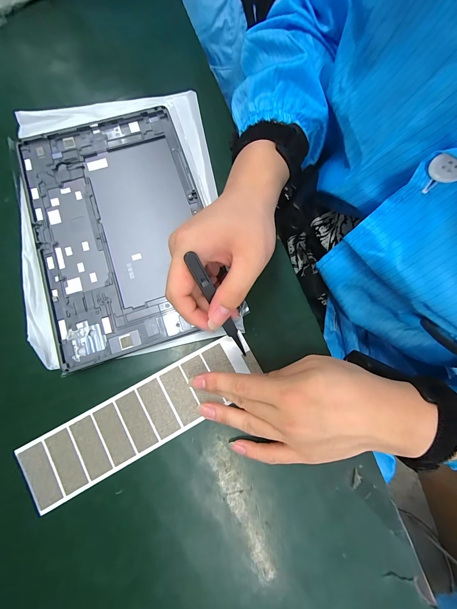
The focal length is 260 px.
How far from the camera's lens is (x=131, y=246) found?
26.4 centimetres

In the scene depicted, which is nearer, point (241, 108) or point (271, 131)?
point (271, 131)

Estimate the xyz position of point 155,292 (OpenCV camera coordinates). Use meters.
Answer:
(-0.071, -0.012, 0.255)

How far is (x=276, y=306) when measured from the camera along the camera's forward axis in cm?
25.8

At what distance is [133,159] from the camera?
0.290 metres

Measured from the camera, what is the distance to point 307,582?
210 millimetres

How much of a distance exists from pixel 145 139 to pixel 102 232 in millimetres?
120

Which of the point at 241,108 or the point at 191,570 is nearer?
the point at 191,570

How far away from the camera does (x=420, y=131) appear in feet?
0.515

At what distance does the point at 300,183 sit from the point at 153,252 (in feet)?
0.544

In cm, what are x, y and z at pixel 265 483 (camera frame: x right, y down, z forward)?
(3.1, 15.3, 22.5)

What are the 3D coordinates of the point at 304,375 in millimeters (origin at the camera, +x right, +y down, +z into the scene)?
(59, 55, 205)

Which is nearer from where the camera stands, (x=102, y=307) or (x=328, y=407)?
(x=328, y=407)

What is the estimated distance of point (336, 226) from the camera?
277mm

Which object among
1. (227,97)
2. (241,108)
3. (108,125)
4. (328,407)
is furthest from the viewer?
(227,97)

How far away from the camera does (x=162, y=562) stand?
8.45 inches

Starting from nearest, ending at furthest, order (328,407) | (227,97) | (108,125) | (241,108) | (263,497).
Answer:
1. (328,407)
2. (263,497)
3. (241,108)
4. (108,125)
5. (227,97)

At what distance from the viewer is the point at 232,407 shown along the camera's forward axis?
0.742 feet

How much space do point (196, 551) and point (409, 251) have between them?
0.288 meters

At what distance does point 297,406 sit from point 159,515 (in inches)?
6.01

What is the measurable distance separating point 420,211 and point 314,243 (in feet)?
0.613

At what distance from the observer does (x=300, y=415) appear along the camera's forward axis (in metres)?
0.191
